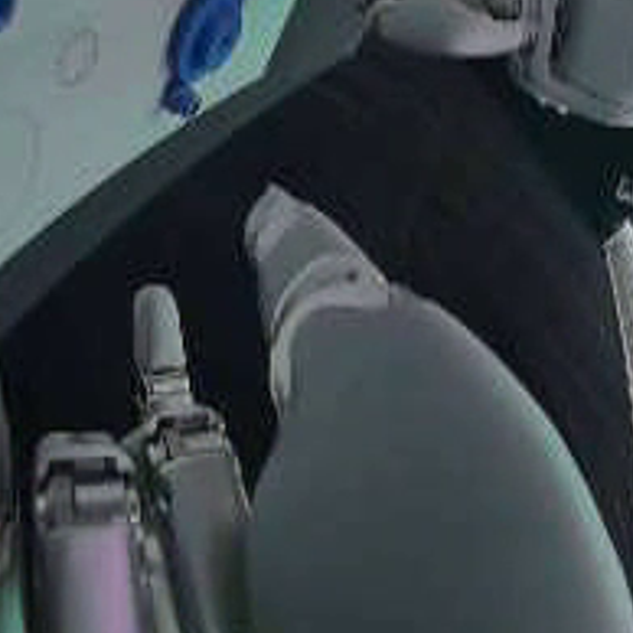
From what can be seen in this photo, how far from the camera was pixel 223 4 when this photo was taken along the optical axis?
233mm

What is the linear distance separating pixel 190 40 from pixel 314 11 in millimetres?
258

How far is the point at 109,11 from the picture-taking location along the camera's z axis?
0.558 feet

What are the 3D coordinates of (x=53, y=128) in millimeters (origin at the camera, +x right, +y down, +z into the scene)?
(-123, -76, 182)

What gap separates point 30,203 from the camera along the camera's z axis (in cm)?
19.7

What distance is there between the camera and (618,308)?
214.3 cm

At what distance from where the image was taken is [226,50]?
26.0 cm

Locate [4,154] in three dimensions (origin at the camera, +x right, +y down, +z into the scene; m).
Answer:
(-0.133, -0.061, 0.159)

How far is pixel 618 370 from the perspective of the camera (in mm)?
1820

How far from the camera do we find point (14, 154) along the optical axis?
16.5 cm

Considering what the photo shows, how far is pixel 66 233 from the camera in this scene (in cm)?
26.0

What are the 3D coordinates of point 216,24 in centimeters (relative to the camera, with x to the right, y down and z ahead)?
(-5.5, -14.0, 23.8)

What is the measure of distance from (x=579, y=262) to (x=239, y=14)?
2.364 meters

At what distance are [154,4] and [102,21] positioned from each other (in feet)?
0.122

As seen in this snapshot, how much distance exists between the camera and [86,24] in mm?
162
